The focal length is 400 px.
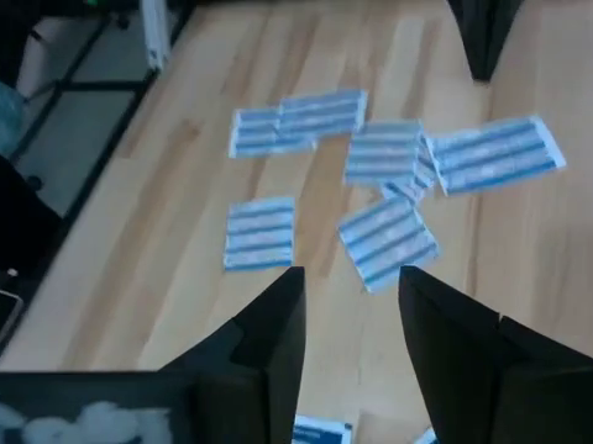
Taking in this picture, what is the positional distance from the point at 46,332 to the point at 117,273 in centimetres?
7.9

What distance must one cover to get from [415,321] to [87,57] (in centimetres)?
269.6

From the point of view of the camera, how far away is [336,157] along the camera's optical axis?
1.156ft

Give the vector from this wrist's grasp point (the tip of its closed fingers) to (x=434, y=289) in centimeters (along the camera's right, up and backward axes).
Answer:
(1.3, 0.3, 2.1)

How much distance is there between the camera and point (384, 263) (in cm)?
29.4

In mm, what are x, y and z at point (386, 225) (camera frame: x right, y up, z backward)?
(69, -2, -308)

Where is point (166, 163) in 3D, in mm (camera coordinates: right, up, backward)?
(-132, 60, -418)

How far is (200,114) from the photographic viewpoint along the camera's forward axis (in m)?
0.437

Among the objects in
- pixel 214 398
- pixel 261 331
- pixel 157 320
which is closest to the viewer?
pixel 214 398

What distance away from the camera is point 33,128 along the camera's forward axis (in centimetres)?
213.6

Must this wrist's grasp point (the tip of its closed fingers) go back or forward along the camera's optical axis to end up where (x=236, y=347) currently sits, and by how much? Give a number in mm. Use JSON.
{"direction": "back", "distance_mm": 44}

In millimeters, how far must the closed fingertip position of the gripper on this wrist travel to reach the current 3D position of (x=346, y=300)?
188

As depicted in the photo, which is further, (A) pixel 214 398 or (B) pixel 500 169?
(B) pixel 500 169

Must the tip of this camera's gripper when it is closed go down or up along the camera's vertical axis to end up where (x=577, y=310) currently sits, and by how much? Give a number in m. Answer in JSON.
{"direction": "down", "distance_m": 0.037}

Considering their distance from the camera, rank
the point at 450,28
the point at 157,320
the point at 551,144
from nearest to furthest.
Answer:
1. the point at 551,144
2. the point at 157,320
3. the point at 450,28

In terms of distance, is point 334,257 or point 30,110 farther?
point 30,110

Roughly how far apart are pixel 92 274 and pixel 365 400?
27.1 cm

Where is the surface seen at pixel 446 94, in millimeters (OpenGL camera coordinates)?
(132, 113, -346)

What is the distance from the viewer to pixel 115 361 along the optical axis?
33.1 centimetres

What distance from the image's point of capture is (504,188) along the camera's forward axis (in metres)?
0.289

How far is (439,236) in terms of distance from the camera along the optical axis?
0.950 feet

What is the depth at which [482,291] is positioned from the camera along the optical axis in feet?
0.862

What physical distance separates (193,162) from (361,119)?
170 millimetres

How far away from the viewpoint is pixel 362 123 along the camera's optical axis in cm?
36.0

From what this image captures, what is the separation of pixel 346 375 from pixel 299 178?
0.169 meters

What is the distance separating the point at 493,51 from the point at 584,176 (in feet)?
0.376

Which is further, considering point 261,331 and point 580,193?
point 580,193
